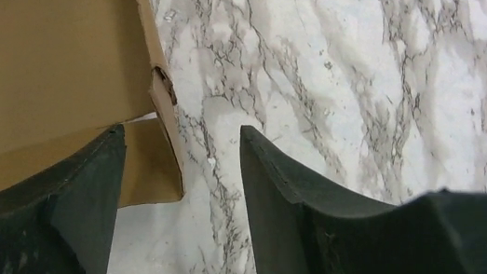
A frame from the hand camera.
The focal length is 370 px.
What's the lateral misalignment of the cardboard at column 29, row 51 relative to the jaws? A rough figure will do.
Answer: My estimate is 100 mm to the left.
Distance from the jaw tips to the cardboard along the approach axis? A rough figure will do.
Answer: Approx. 87 mm.
